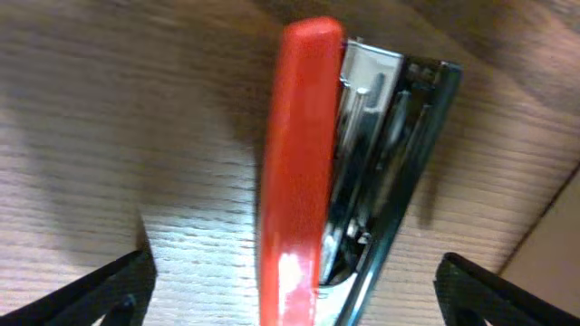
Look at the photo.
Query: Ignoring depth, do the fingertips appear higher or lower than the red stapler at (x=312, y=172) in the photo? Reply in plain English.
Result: The fingertips are lower in the photo.
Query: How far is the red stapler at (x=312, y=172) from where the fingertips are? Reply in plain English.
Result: Measured from the fingertips, the red stapler at (x=312, y=172) is 1.6 in away.
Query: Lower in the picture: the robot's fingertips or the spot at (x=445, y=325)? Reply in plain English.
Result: The spot at (x=445, y=325) is lower in the picture.
